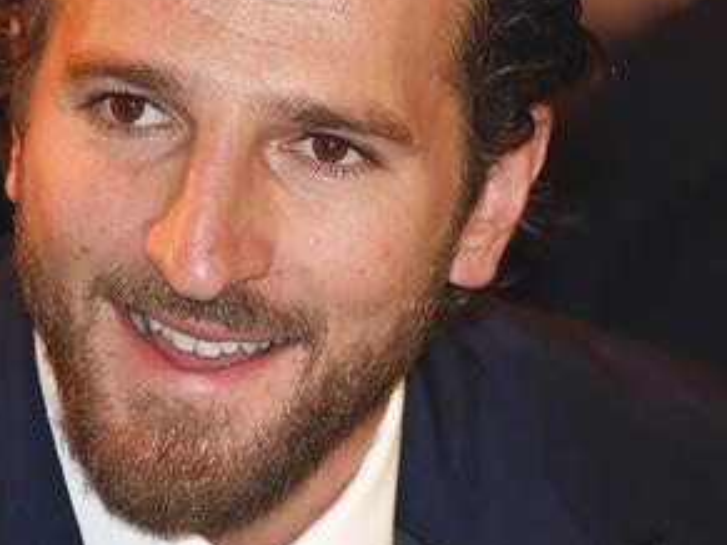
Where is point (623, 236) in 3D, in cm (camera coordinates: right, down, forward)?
(41, -6, 461)

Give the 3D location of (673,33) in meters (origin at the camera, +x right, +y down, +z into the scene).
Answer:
(0.50, -0.38, 4.75)

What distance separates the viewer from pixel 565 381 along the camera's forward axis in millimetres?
2942

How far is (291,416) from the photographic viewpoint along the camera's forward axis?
8.15 ft

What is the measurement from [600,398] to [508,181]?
0.87 feet

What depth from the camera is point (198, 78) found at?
238cm

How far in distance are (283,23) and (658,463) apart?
29.0 inches

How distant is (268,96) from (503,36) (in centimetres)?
36

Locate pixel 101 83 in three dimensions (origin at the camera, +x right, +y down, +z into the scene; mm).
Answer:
(-217, -156, 2424)

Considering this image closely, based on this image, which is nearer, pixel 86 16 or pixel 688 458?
pixel 86 16

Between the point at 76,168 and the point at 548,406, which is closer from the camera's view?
the point at 76,168

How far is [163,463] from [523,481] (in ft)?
1.63

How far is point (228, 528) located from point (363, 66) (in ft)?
1.40

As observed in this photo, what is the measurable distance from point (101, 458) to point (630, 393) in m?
0.73

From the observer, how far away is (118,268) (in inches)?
94.6

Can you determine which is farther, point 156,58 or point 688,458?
point 688,458

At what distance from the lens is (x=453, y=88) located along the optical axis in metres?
2.60

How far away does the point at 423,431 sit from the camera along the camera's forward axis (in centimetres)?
283

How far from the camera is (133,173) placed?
2405 millimetres

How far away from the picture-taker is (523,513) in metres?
2.78

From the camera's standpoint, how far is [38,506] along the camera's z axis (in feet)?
8.29
